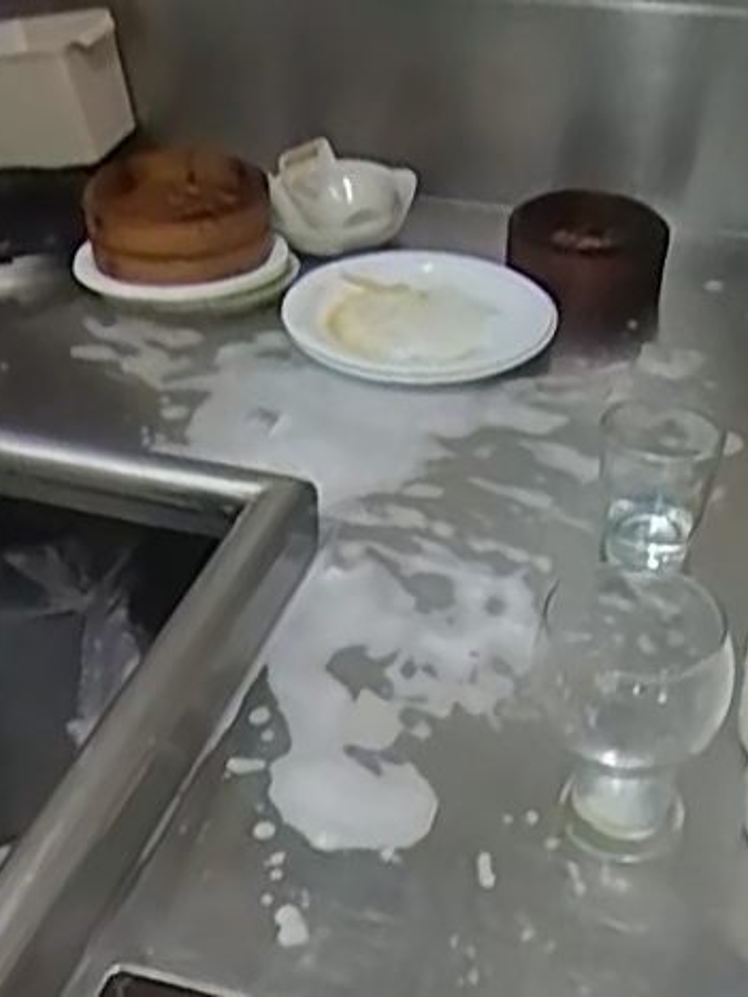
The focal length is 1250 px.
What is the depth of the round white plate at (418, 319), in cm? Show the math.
Opposite edges: (280, 317), (558, 317)
True span ≈ 24.4 cm
Span in pixels = 558 - 280 = 278 px
Depth = focal length × true span / span in pixels = 1250 × 24.4 / 278 = 109.7 cm
